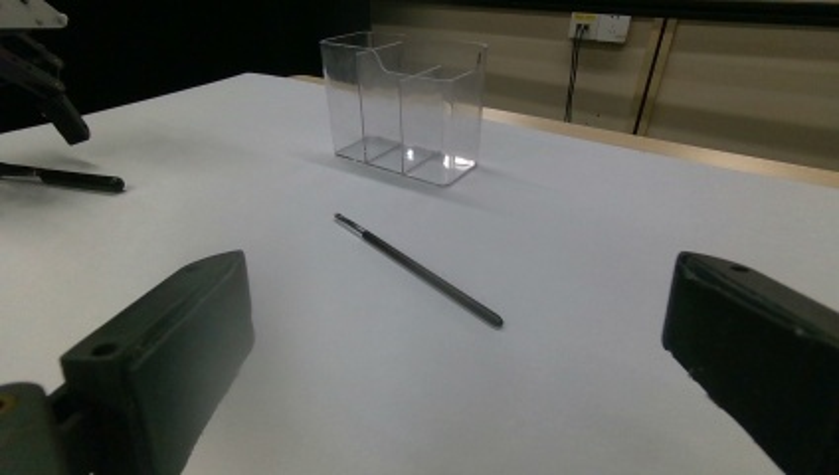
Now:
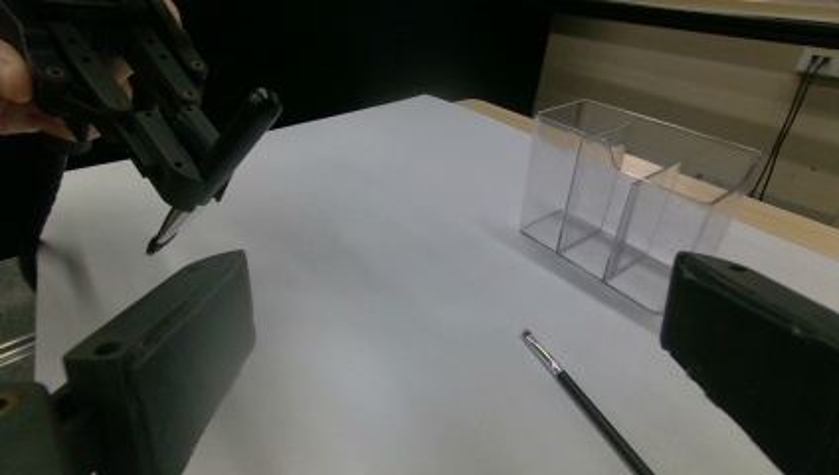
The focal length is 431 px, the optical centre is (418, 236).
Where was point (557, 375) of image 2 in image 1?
[362, 235]
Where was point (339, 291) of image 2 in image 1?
[162, 222]
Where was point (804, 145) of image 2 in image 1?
[587, 97]
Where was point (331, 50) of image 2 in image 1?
[140, 44]
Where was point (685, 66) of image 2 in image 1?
[491, 42]
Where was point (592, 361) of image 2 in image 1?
[393, 223]
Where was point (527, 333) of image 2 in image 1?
[338, 215]
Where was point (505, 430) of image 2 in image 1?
[320, 277]
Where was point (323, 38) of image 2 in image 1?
[127, 31]
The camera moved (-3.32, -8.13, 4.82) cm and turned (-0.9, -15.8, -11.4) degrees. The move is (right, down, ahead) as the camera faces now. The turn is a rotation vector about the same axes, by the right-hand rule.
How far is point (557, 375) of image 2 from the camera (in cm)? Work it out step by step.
Match in image 1: (362, 235)
Lens distortion: small
Corrected for the turn = (362, 235) rotated by (0.9, 15.8, 11.4) degrees = (483, 229)
Disparity in y = 229 - 375 = -146 px
Pixels from centre = 229 - 236 = -7 px
Depth = (focal length × move down - pixels from centre × move ahead) / disparity = (431 × (-8.13) - (-7) × 4.82) / (-146) = (-3504.03 - (-33.74)) / (-146) = -3470.29 / (-146) = 23.8 cm
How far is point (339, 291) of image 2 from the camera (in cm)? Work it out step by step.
Match in image 1: (162, 222)
Lens distortion: small
Corrected for the turn = (162, 222) rotated by (0.9, 15.8, 11.4) degrees = (310, 183)
Disparity in y = 183 - 291 = -108 px
Pixels from centre = 183 - 236 = -53 px
Depth = (focal length × move down - pixels from centre × move ahead) / disparity = (431 × (-8.13) - (-53) × 4.82) / (-108) = (-3504.03 - (-255.46)) / (-108) = -3248.57 / (-108) = 30.1 cm
